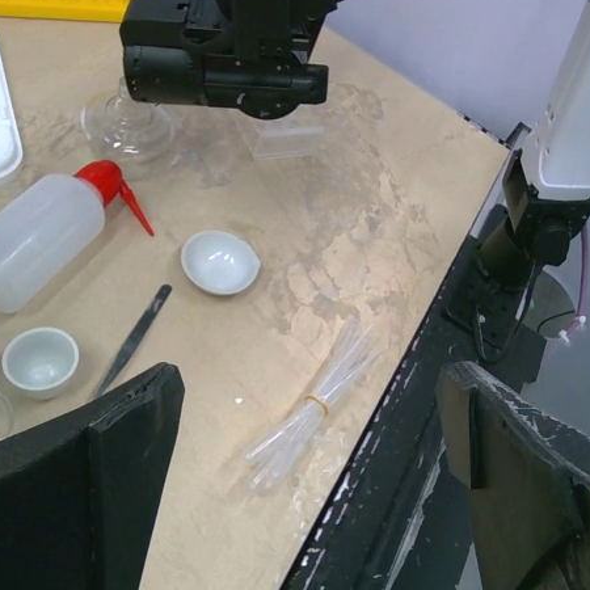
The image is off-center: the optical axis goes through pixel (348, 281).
- What is the camera-relative position of the squeeze bottle, in cm, with the axes x right, y forward, z up?
= (-23.0, 38.5, 1.8)
